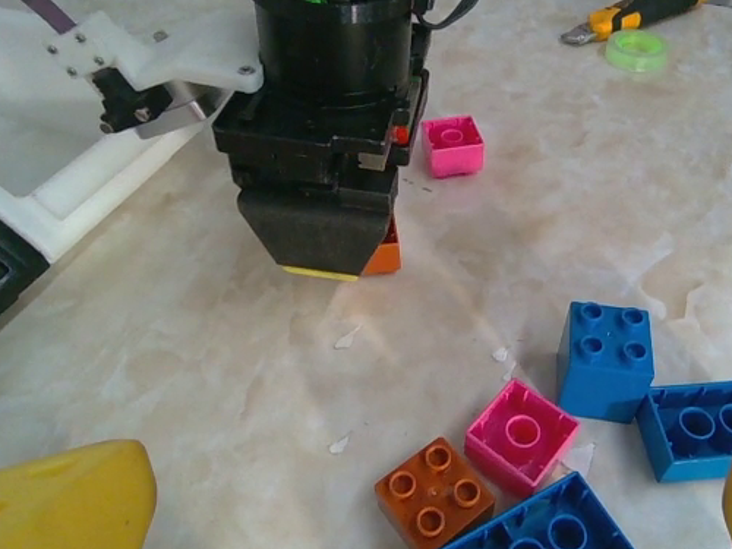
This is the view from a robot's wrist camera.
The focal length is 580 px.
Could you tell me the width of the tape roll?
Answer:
1.8 in
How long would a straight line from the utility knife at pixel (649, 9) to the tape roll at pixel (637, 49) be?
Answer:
2.1 in
